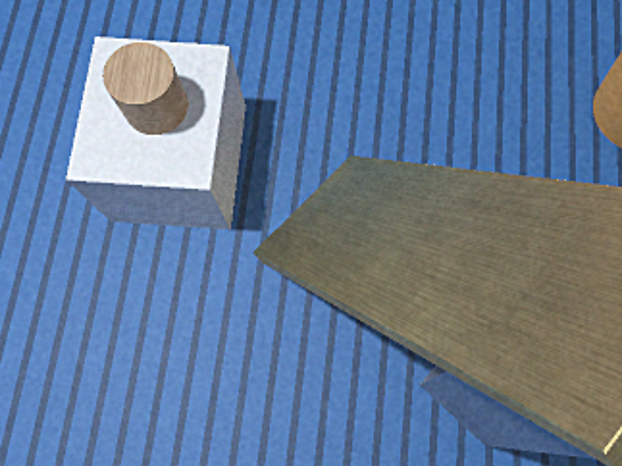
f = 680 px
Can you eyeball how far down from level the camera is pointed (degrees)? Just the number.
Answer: 74
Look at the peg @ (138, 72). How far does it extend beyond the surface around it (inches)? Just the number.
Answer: 1.2
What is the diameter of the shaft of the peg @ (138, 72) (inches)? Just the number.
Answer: 1.2
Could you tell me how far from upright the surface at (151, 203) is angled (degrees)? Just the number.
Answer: 0
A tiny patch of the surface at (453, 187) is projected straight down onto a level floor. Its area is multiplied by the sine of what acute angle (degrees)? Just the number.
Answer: 35
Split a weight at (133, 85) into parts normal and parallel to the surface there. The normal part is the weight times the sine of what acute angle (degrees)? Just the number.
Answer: 90
